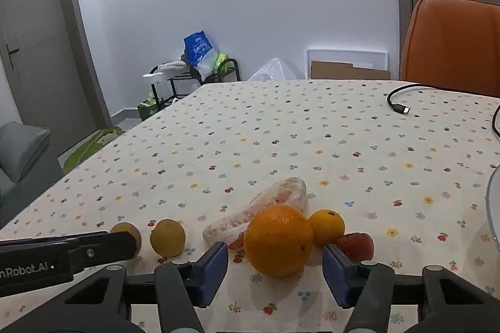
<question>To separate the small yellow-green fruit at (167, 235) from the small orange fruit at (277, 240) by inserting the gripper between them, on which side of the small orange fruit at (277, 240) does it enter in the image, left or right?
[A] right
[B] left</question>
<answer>[B]</answer>
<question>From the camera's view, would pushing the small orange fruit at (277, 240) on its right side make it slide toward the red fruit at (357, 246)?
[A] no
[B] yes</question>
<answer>[A]</answer>
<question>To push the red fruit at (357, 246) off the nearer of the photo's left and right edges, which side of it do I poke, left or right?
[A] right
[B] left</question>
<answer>[B]</answer>
